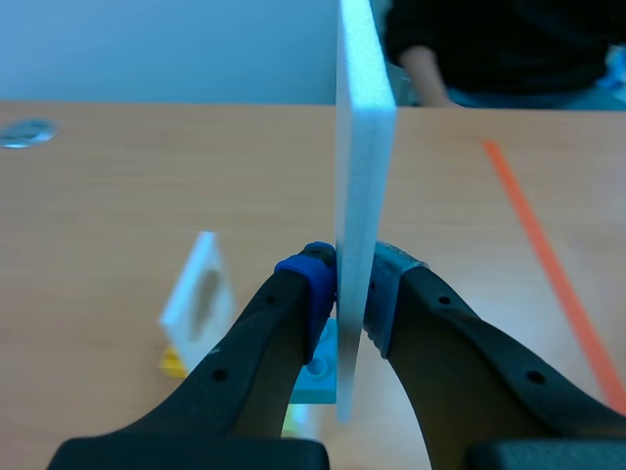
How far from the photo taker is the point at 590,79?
84.1 cm

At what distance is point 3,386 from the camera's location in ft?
1.029

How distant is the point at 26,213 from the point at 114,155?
0.132 meters

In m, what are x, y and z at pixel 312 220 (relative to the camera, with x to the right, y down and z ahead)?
(-0.004, -0.025, 0.443)

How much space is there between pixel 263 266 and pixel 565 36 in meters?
0.789

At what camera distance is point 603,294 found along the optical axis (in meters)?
0.377

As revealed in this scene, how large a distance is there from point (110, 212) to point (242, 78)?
23.95 inches

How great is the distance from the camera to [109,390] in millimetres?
312

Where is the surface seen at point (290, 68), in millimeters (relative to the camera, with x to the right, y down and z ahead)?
(-66, -435, 953)

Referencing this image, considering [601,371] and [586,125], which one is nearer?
[601,371]

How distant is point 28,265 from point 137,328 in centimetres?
15.5

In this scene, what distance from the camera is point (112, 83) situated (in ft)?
2.816

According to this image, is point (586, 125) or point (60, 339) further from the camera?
point (586, 125)

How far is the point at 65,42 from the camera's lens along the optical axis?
2.571 ft

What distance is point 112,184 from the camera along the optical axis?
1.589 ft

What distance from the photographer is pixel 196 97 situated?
0.929 metres

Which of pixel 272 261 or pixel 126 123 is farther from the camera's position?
pixel 126 123
